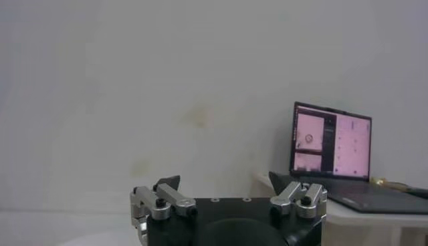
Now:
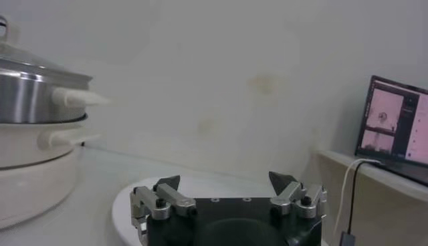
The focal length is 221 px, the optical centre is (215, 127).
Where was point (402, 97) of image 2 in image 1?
[322, 118]
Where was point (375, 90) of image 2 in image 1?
[299, 115]
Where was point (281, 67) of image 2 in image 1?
[212, 100]
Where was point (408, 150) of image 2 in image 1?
[335, 166]
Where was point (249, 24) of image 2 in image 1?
[176, 61]
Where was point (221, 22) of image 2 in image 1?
[148, 60]
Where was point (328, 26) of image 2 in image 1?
[252, 58]
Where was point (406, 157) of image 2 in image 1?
[334, 172]
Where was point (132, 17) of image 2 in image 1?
[48, 60]
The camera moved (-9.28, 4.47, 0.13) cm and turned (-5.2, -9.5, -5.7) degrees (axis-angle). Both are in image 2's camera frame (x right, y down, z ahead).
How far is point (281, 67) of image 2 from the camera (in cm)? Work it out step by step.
In image 1: (212, 100)
Lens distortion: small
With the camera's turn undone = (212, 100) rotated by (5.2, 9.5, 5.7) degrees = (253, 81)
Shift in x = 253 - 281 = -28 px
Pixels from centre = 253 - 215 = 38 px
Depth = (focal length * move right - pixels from centre * move ahead) / shift = (221 * (-9.28) - 38 * 0.13) / (-28) = (-2050.88 - 4.94) / (-28) = -2055.82 / (-28) = 73.4 cm
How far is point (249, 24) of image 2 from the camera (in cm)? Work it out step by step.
In image 1: (176, 61)
Lens distortion: small
With the camera's turn undone = (176, 61) rotated by (5.2, 9.5, 5.7) degrees = (220, 38)
Shift in x = 220 - 249 = -29 px
Pixels from centre = 220 - 215 = 5 px
Depth = (focal length * move right - pixels from centre * move ahead) / shift = (221 * (-9.28) - 5 * 0.13) / (-29) = (-2050.88 - 0.65) / (-29) = -2051.53 / (-29) = 70.7 cm
